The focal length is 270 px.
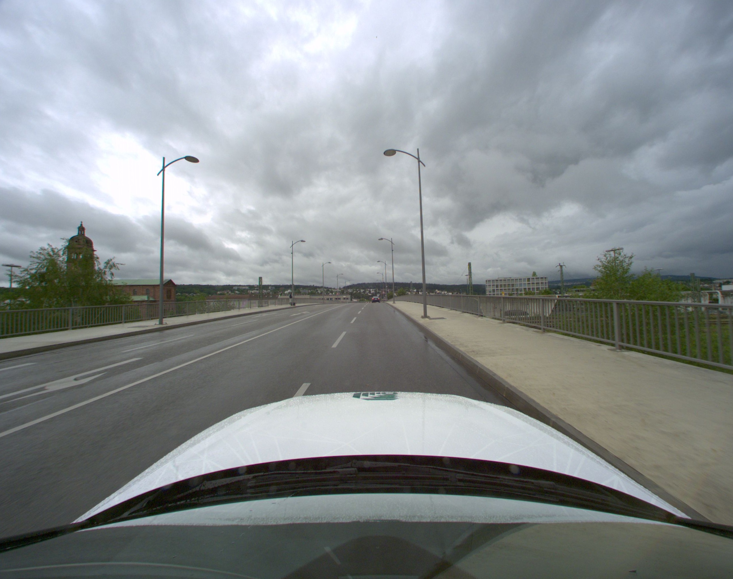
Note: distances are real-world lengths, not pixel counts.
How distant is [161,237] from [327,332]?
11.6 m

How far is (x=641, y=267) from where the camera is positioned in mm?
13082

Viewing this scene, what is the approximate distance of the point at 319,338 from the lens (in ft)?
24.5

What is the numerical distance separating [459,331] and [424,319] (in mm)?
3800

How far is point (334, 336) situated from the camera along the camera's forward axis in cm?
799

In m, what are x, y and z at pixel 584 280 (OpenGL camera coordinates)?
(9.80, 0.33, -12.66)

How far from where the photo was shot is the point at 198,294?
35038mm

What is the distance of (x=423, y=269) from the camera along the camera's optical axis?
45.4ft

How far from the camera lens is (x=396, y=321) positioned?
40.0 ft

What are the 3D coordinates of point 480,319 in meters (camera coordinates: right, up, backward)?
(4.05, -1.15, -10.24)

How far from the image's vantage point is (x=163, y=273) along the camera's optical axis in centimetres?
1406

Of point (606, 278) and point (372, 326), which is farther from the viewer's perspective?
point (606, 278)

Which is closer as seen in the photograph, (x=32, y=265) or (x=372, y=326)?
(x=372, y=326)

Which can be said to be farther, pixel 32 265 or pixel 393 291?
pixel 393 291

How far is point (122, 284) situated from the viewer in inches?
797

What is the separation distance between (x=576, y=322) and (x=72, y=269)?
29.8 meters

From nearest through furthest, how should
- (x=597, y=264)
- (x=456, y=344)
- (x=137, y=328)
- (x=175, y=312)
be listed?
(x=456, y=344)
(x=137, y=328)
(x=597, y=264)
(x=175, y=312)

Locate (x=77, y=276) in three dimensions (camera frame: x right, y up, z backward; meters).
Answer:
(-20.08, 0.75, -18.71)

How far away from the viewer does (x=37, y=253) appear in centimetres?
1964

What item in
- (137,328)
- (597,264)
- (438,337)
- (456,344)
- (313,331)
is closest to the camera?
(456,344)

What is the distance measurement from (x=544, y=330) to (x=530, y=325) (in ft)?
4.06

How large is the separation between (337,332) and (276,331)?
2157mm

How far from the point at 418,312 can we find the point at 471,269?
37338mm
